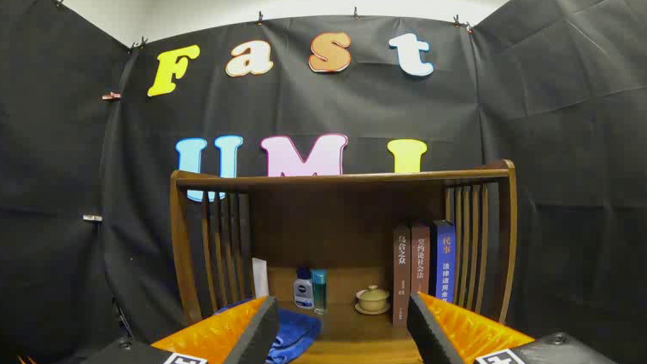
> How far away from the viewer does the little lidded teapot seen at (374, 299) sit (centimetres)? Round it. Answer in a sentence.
The camera is separated from the little lidded teapot seen at (374, 299) by 61 cm.
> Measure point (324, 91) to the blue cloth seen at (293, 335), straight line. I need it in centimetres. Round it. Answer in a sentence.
Point (324, 91) and the blue cloth seen at (293, 335) sit about 107 cm from each other.
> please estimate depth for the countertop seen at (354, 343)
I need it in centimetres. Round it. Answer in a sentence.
The depth of the countertop seen at (354, 343) is 47 cm.
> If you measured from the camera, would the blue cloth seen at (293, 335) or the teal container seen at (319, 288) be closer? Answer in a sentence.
Checking the blue cloth seen at (293, 335) against the teal container seen at (319, 288), the one with less depth is the blue cloth.
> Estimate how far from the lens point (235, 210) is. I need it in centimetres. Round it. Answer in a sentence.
In camera coordinates, point (235, 210) has a depth of 69 cm.
